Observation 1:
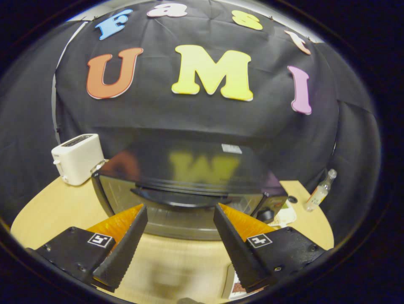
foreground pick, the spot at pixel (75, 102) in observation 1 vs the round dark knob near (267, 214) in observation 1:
the round dark knob near (267, 214) in observation 1
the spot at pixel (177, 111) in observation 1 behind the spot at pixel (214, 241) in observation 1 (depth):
0.255 m
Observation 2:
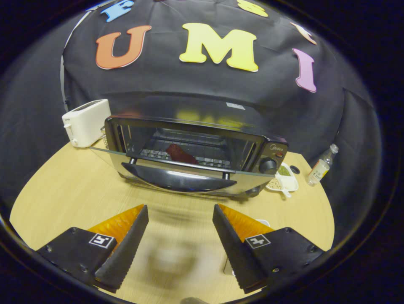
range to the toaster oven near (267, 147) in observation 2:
0.209 m
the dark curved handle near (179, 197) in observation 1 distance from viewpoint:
0.162 m
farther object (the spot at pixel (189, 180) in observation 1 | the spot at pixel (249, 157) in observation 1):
the spot at pixel (249, 157) in observation 1
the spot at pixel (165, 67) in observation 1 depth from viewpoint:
0.451 m
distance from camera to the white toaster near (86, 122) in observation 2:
0.334 m
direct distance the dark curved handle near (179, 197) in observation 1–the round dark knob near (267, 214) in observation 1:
0.158 m
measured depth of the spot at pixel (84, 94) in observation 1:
0.417 m
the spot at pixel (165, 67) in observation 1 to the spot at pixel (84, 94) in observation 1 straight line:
0.439 m
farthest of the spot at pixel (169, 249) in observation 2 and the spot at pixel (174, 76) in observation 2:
the spot at pixel (174, 76) in observation 2
